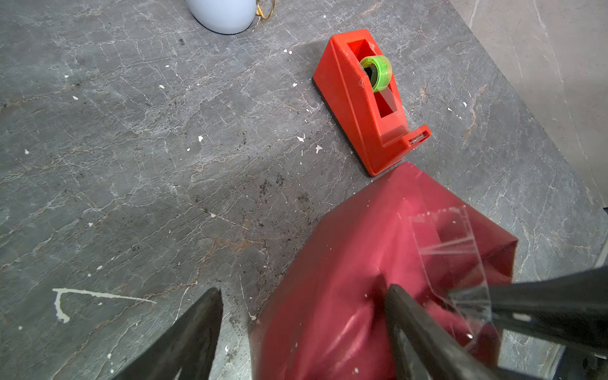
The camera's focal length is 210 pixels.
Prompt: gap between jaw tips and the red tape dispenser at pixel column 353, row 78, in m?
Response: 0.220 m.

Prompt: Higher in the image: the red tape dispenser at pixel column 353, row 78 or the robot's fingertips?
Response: The red tape dispenser at pixel column 353, row 78.

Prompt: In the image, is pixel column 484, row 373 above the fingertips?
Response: No.

